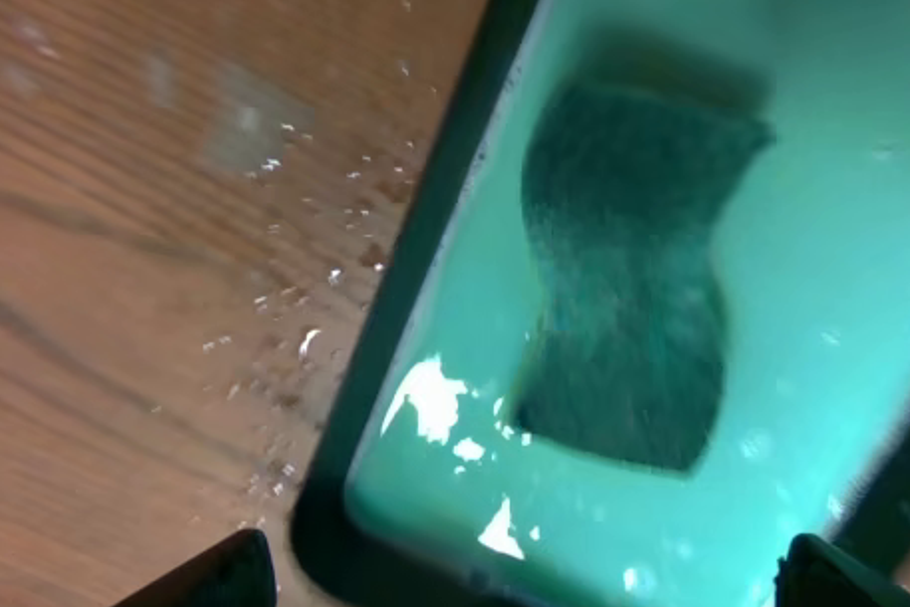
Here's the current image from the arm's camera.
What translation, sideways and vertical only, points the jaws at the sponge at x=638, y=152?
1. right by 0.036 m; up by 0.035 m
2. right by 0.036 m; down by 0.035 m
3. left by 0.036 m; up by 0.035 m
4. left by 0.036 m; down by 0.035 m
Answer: 1
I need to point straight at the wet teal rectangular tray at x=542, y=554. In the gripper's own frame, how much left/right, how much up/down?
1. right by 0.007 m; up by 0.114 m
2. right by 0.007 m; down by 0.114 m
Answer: 2
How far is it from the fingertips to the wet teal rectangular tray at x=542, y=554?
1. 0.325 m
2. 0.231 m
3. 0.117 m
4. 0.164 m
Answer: 4
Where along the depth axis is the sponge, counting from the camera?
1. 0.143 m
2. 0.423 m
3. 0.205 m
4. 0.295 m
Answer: 3
